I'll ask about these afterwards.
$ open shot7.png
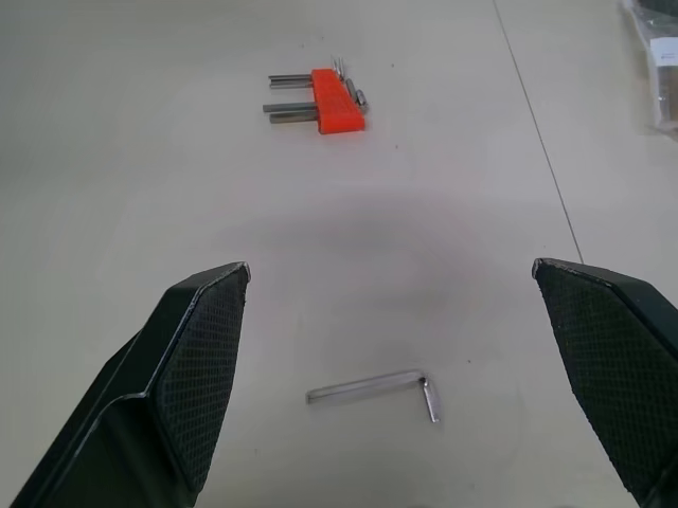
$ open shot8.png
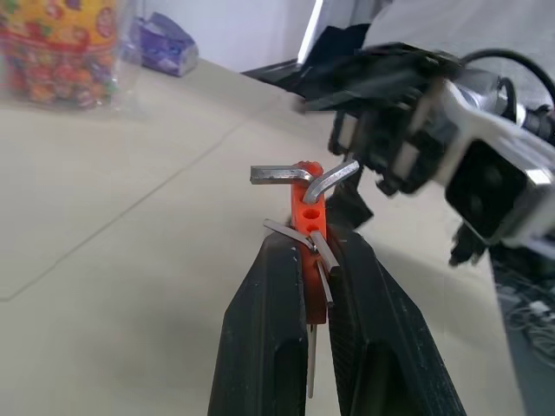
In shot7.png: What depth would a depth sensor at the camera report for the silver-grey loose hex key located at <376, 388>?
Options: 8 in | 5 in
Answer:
8 in
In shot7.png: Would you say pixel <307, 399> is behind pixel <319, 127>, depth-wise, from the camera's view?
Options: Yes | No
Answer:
No
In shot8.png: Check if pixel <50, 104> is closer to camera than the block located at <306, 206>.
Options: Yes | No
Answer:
No
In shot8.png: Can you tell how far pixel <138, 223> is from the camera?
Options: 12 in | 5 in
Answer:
12 in
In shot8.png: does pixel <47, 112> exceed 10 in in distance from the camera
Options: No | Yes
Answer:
Yes
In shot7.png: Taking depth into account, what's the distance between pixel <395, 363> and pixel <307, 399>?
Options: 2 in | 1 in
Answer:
2 in
